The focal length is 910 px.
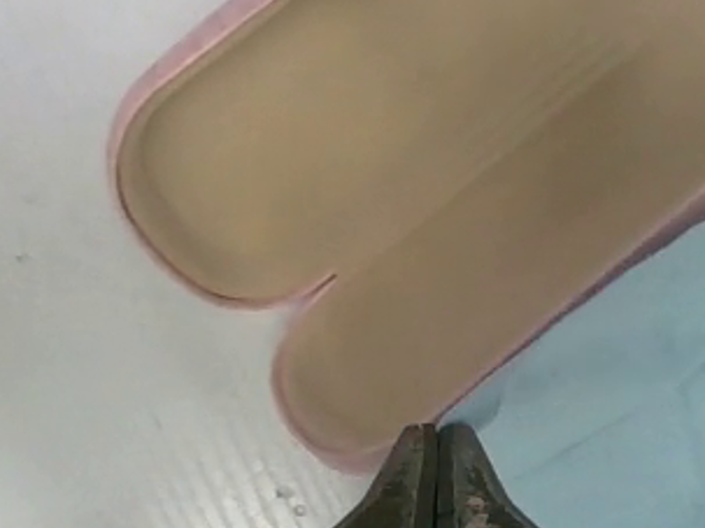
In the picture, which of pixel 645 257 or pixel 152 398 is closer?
pixel 645 257

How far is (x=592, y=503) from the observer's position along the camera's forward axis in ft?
0.63

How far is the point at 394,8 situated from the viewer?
198 millimetres

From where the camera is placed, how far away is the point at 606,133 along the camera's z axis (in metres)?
0.20

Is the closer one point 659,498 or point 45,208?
point 659,498

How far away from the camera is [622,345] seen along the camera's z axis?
182 millimetres

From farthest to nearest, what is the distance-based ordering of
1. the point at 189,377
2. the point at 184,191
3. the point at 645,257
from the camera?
1. the point at 189,377
2. the point at 184,191
3. the point at 645,257

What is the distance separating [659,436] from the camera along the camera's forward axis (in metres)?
0.19

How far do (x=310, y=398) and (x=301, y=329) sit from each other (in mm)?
23

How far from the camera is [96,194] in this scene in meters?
0.22

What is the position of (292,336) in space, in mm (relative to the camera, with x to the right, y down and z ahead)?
(-13, 16, 200)

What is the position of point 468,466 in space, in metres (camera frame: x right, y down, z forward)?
(0.015, 0.027, 0.118)

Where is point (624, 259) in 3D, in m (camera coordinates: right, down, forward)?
(0.050, -0.001, 0.163)

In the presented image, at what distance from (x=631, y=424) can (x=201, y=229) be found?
0.10 meters

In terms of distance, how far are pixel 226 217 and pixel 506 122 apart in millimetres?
66

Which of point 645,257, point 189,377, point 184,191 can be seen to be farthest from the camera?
point 189,377

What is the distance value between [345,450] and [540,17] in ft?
0.37

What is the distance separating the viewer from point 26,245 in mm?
220

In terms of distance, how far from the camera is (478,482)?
0.11 metres

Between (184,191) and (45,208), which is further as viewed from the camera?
(45,208)

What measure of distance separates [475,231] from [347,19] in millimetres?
52

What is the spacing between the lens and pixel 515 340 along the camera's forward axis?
158 mm

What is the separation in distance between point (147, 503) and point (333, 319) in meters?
0.06
